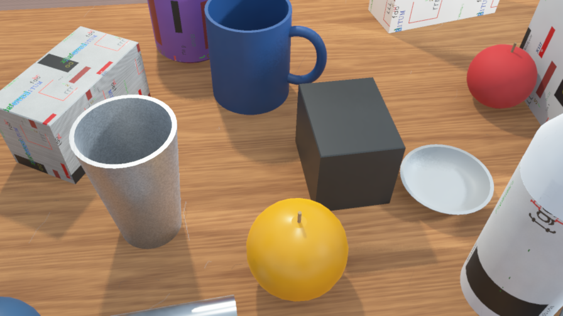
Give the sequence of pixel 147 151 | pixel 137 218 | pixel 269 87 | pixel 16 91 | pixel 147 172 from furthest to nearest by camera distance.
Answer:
pixel 269 87 > pixel 16 91 > pixel 147 151 > pixel 137 218 > pixel 147 172

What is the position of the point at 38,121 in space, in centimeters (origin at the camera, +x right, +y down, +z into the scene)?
(-18.9, -2.8, 39.3)

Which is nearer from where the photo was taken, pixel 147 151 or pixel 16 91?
pixel 147 151

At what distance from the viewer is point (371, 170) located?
39.7 centimetres

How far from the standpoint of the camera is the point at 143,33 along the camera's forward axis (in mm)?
602

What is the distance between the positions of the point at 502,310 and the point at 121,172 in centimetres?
27.2

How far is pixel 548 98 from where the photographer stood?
0.490 meters

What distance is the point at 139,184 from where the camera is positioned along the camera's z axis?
0.331 meters

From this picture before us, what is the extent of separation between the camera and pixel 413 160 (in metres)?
0.457

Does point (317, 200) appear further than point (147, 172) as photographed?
Yes

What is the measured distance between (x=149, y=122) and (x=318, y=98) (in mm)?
138

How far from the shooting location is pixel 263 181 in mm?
450

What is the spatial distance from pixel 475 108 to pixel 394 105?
8.4cm

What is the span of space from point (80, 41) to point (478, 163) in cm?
37.8

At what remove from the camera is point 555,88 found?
478 mm

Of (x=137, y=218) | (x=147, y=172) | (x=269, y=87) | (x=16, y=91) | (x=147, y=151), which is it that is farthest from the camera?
(x=269, y=87)

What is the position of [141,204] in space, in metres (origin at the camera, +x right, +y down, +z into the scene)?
(-0.097, 0.032, 0.349)

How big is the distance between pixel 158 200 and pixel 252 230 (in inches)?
2.74

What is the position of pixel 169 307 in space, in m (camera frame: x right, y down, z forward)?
(-0.076, 0.102, 0.342)

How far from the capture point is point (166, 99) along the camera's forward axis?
52.2 cm

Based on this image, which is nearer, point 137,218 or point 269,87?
point 137,218

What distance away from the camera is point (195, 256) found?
39.7cm

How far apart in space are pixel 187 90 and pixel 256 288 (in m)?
0.242
